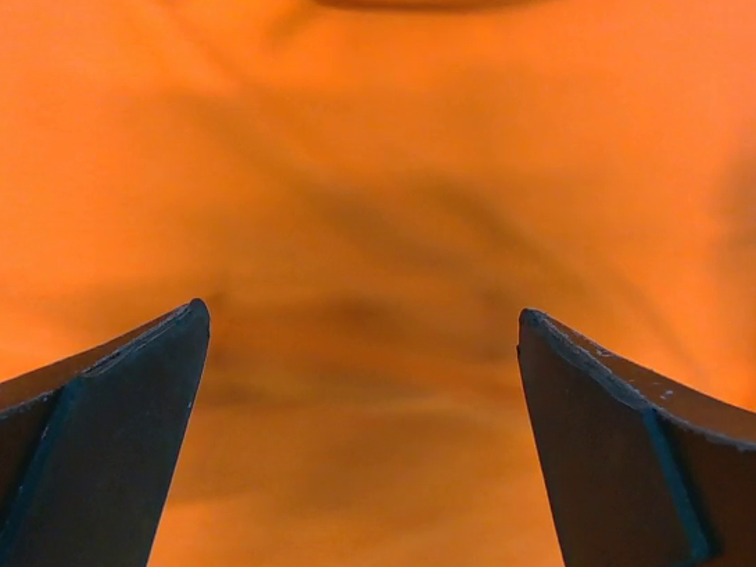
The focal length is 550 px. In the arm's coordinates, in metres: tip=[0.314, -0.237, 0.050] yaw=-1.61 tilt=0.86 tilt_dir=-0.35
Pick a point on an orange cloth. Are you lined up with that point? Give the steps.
Orange cloth: pixel (379, 150)
Going straight down, the gripper lands at: (330, 300)
Error right in the image: about 0.016 m
Error up in the image: about 0.050 m
Image right, in the arm's axes = (cos(yaw), sin(yaw)) = (cos(-1.61), sin(-1.61)) = (-0.039, -0.999)
Image up, in the arm's axes = (-sin(yaw), cos(yaw)) = (0.999, -0.039)
Move = error right * image right + error up * image up = 0.016 * (-0.039, -0.999) + 0.050 * (0.999, -0.039) = (0.049, -0.018) m
Goal = tip + move = (0.314, -0.237) + (0.049, -0.018) = (0.363, -0.255) m
Distance to move = sqrt(0.049^2 + (-0.018)^2) = 0.052 m
Lined up (within 0.02 m)? 0.052 >= 0.02, so no
